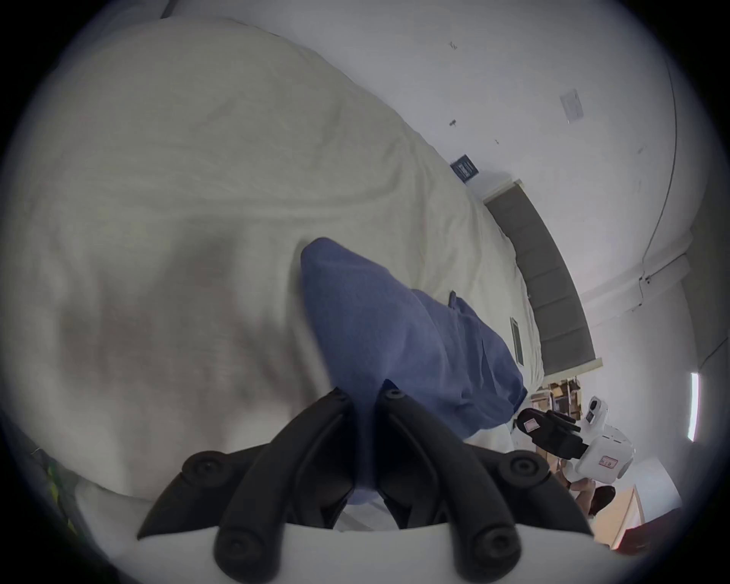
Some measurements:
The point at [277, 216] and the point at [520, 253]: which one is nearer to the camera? the point at [277, 216]
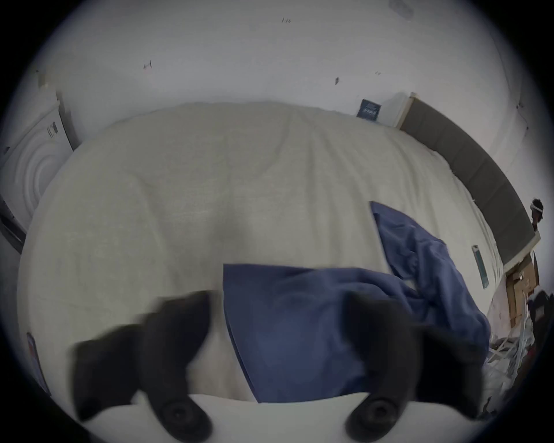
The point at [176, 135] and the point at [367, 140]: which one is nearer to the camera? the point at [176, 135]
